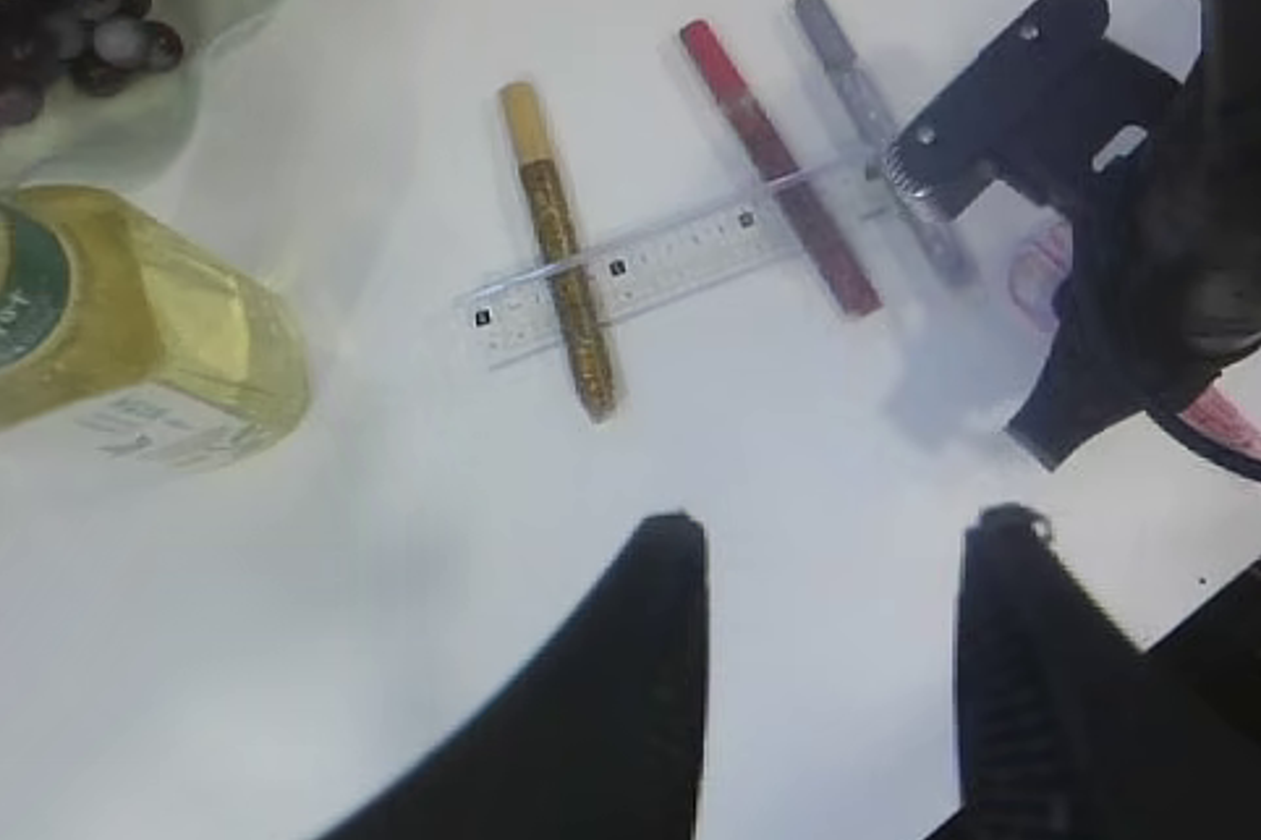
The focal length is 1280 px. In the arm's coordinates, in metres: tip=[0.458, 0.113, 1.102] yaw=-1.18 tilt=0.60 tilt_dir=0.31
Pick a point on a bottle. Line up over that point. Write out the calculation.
Bottle: at (126, 351)
Where the gripper would land: (769, 569)
Gap right in the image ≈ -0.167 m
Gap up in the image ≈ 0.055 m
Image right, in the arm's axes = (cos(yaw), sin(yaw)) = (cos(-1.18), sin(-1.18)) = (0.381, -0.925)
Image up, in the arm's axes = (-sin(yaw), cos(yaw)) = (0.925, 0.381)
Move = gap right × image right + gap up × image up = -0.167 × (0.381, -0.925) + 0.055 × (0.925, 0.381) = (-0.013, 0.175) m
Target = tip + move = (0.458, 0.113) + (-0.013, 0.175) = (0.445, 0.288) m
Length of the move = √((-0.013)² + 0.175²) = 0.175 m
Lined up to begin with (within 0.02 m)? 0.175 ≥ 0.02, so no
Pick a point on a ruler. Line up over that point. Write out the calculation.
Ruler: at (673, 260)
Where the gripper would land: (769, 569)
Gap right in the image ≈ -0.038 m
Gap up in the image ≈ 0.111 m
Image right, in the arm's axes = (cos(yaw), sin(yaw)) = (cos(-1.18), sin(-1.18)) = (0.381, -0.925)
Image up, in the arm's axes = (-sin(yaw), cos(yaw)) = (0.925, 0.381)
Move = gap right × image right + gap up × image up = -0.038 × (0.381, -0.925) + 0.111 × (0.925, 0.381) = (0.088, 0.077) m
Target = tip + move = (0.458, 0.113) + (0.088, 0.077) = (0.546, 0.190) m
Length of the move = √(0.088² + 0.077²) = 0.117 m
Lined up to begin with (within 0.02 m)? 0.117 ≥ 0.02, so no
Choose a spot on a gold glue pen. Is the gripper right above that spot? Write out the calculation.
Gold glue pen: at (540, 176)
Where the gripper would land: (769, 569)
Gap right in the image ≈ -0.087 m
Gap up in the image ≈ 0.140 m
Image right, in the arm's axes = (cos(yaw), sin(yaw)) = (cos(-1.18), sin(-1.18)) = (0.381, -0.925)
Image up, in the arm's axes = (-sin(yaw), cos(yaw)) = (0.925, 0.381)
Move = gap right × image right + gap up × image up = -0.087 × (0.381, -0.925) + 0.140 × (0.925, 0.381) = (0.096, 0.134) m
Target = tip + move = (0.458, 0.113) + (0.096, 0.134) = (0.554, 0.247) m
Length of the move = √(0.096² + 0.134²) = 0.165 m
Lined up (within 0.02 m)? 0.165 ≥ 0.02, so no
